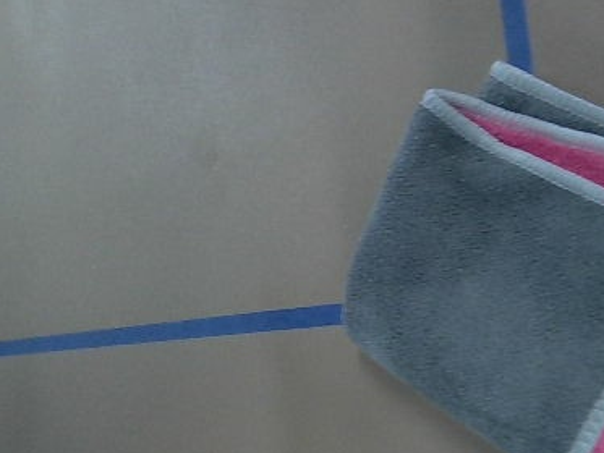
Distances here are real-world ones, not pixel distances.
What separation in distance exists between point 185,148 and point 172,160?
0.038ft

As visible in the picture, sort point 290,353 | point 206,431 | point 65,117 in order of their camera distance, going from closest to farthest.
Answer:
point 290,353 < point 206,431 < point 65,117

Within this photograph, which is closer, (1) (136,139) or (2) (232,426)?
(2) (232,426)

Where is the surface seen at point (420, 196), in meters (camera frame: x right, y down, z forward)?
(0.048, -0.012, 0.302)

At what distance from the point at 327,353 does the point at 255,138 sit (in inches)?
4.57

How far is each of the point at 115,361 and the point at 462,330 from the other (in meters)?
0.23

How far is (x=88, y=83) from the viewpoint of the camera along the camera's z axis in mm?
475

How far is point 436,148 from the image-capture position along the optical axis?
0.29 meters

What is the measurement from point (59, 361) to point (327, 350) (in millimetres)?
207

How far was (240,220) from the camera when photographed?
15.24 inches

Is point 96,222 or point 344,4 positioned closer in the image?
point 344,4

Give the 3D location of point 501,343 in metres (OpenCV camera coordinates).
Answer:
(0.076, 0.045, 0.279)

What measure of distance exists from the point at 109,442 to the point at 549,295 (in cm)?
28.1

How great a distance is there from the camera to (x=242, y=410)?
0.38 m

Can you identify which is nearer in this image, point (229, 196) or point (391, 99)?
point (391, 99)

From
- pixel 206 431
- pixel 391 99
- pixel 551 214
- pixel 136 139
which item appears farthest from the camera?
pixel 136 139

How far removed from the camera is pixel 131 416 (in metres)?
0.43

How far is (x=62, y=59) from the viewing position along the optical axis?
0.49m

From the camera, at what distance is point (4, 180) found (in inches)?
20.63

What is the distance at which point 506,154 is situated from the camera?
0.28m

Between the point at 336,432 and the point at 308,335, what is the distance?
0.05 m

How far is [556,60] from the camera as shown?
289mm

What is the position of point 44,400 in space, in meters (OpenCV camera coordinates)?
(-0.159, 0.109, 0.480)
